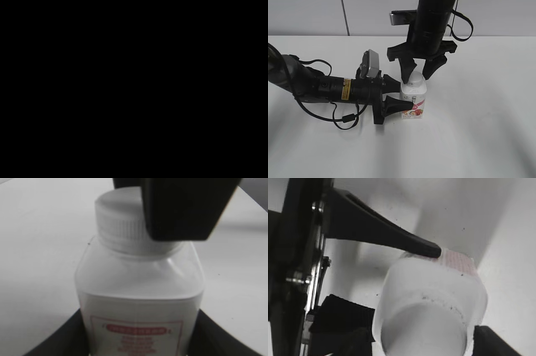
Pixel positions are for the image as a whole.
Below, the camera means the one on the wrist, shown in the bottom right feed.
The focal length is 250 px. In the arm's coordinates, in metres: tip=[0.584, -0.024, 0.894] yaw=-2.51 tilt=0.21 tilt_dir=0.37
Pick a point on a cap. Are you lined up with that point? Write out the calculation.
Cap: pixel (423, 339)
Where the gripper would land: (422, 345)
Offset right in the picture ~ 0.001 m
Offset up in the picture ~ 0.009 m
Picture right, in the arm's axes = (cos(yaw), sin(yaw)) = (cos(-2.51), sin(-2.51)) = (-0.807, -0.590)
Picture up, in the arm's axes = (-sin(yaw), cos(yaw)) = (0.590, -0.807)
Move = offset right * picture right + offset up * picture up = 0.001 * (-0.807, -0.590) + 0.009 * (0.590, -0.807) = (0.005, -0.008) m
New position = tip + move = (0.584, -0.024) + (0.005, -0.008) = (0.589, -0.032) m
Length of the move = sqrt(0.005**2 + (-0.008)**2) = 0.009 m
Lined up (within 0.02 m)? 0.009 < 0.02, so yes
